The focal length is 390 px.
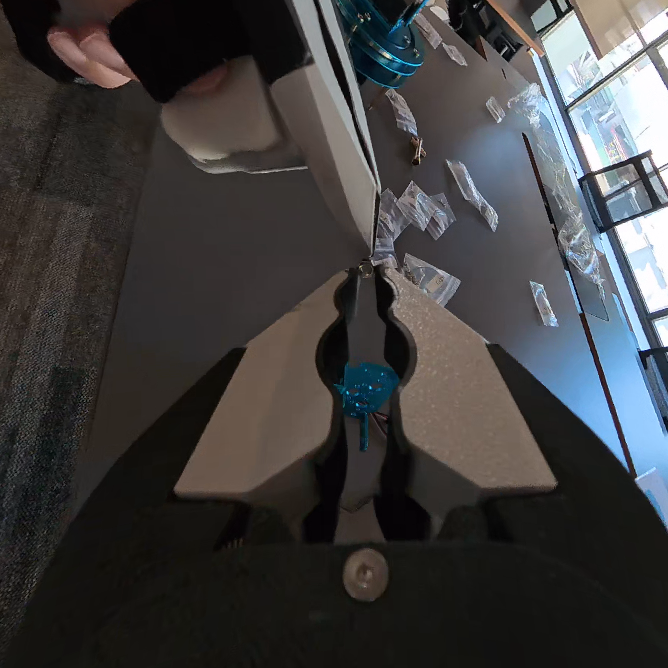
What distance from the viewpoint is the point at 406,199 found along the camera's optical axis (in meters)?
0.39

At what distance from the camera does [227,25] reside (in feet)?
0.34

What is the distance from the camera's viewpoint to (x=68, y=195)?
1242mm

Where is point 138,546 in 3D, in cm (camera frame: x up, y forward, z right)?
(-3.0, 6.3, -2.8)

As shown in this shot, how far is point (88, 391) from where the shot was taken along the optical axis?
3.722 ft

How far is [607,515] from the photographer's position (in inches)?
2.31

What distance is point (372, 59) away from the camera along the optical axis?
0.32 meters

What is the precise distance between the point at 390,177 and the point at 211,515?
385 mm

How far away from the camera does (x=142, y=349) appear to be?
215 millimetres

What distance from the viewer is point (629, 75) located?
10.716ft

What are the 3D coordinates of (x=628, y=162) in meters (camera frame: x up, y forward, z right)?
(1.153, 2.277, 1.961)

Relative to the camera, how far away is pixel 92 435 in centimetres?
19.4

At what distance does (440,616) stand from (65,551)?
5.4cm

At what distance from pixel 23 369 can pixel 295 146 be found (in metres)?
1.22

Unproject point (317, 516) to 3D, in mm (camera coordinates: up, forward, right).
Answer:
(-103, 237, -7)
